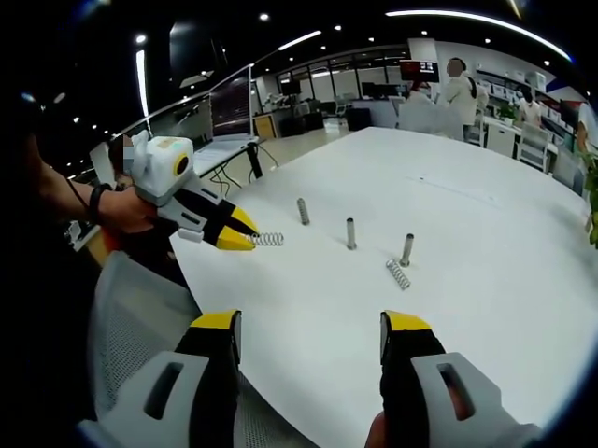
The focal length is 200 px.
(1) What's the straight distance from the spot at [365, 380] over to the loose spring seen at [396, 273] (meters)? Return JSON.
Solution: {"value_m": 0.159}
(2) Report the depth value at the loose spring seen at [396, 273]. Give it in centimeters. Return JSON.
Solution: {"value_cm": 26.7}
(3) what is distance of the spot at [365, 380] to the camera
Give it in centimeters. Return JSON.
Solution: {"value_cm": 16.4}
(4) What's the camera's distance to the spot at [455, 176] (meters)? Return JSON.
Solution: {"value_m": 0.453}
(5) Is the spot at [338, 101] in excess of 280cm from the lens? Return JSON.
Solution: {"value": true}
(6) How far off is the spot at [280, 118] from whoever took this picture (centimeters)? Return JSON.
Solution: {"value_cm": 459.5}
